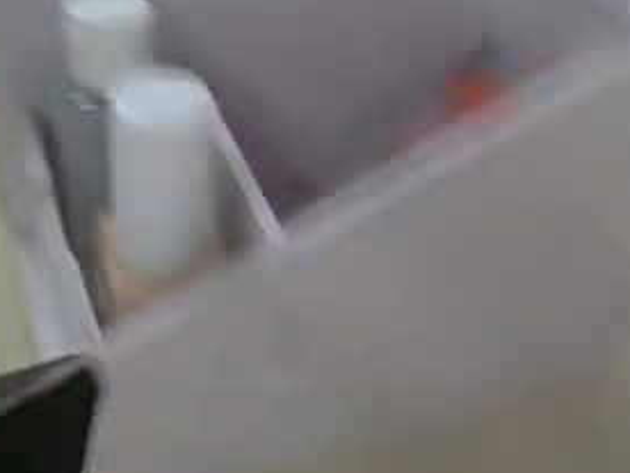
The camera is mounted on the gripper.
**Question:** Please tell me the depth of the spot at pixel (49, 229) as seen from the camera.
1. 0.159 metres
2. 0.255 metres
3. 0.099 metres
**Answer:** 2

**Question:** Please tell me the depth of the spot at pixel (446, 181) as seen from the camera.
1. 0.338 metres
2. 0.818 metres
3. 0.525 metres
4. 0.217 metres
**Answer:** 4

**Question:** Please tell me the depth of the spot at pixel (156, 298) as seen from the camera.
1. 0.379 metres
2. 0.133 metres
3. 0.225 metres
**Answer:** 3

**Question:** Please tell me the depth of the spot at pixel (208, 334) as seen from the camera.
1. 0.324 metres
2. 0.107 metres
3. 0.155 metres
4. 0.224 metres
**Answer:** 4

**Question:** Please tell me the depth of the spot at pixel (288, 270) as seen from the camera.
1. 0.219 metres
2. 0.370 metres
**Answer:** 1

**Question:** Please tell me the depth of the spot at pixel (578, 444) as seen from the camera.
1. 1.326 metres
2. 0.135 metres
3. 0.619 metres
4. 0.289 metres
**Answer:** 4

